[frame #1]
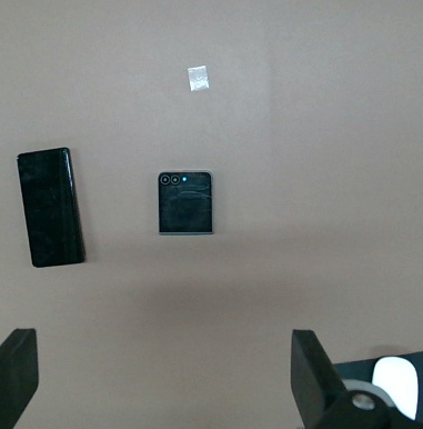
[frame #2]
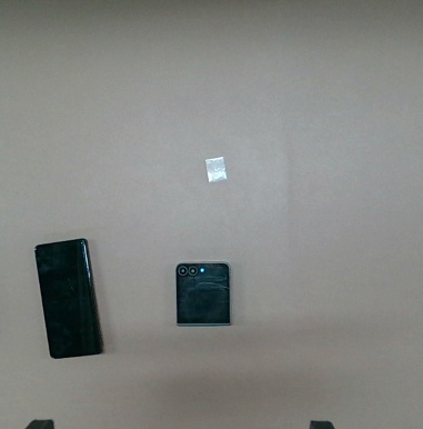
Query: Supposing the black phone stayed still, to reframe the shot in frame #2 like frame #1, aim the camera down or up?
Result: down
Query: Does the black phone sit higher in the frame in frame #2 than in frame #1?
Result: no
